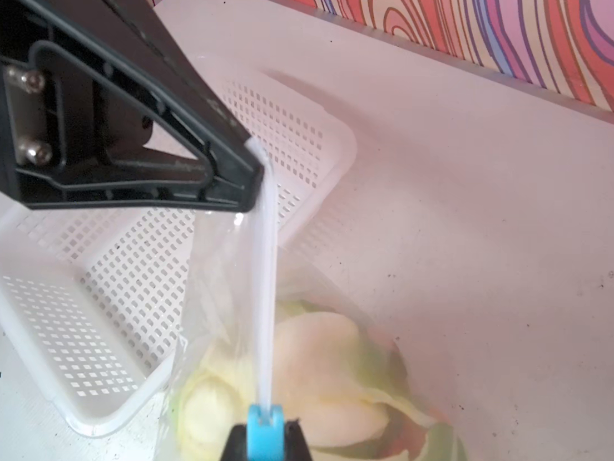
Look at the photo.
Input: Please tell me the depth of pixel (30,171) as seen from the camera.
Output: ~0.105 m
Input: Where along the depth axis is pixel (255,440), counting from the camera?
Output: ~0.083 m
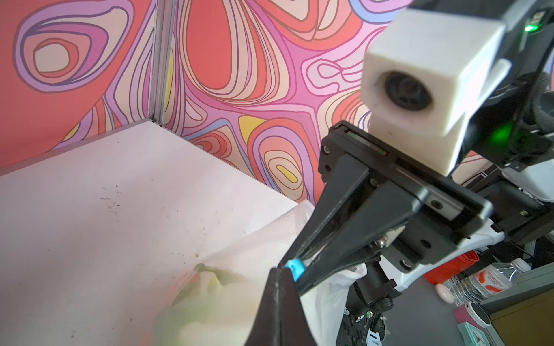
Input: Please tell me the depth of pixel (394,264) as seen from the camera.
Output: ~0.145 m
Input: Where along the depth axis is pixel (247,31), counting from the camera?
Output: ~0.536 m
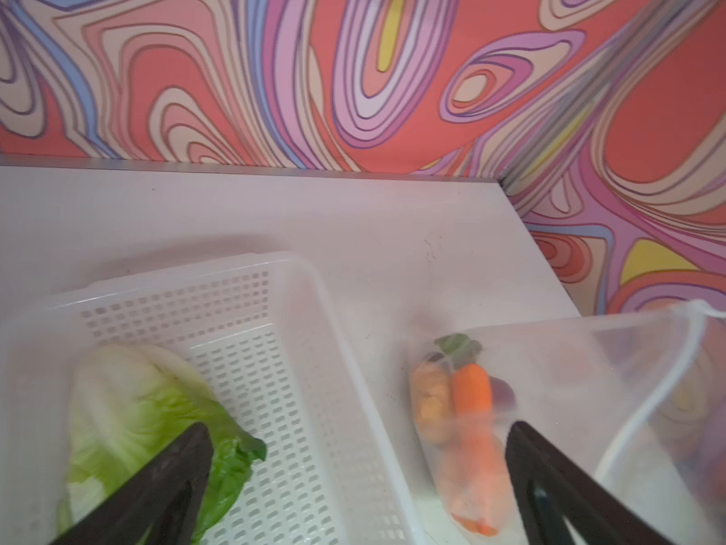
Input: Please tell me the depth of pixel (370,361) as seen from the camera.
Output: ~0.430 m
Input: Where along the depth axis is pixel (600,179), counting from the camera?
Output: ~0.642 m
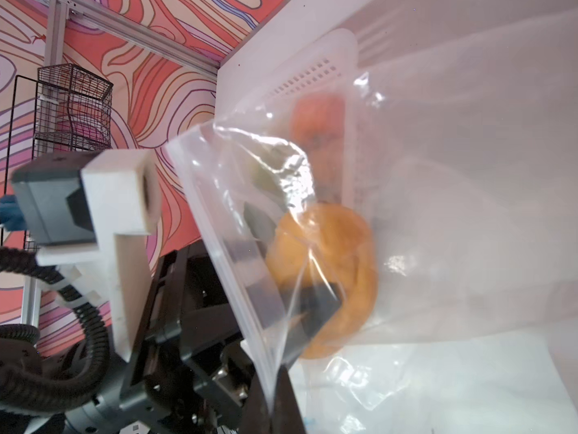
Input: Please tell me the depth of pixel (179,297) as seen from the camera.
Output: ~0.139 m
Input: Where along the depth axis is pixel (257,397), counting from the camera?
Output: ~0.076 m
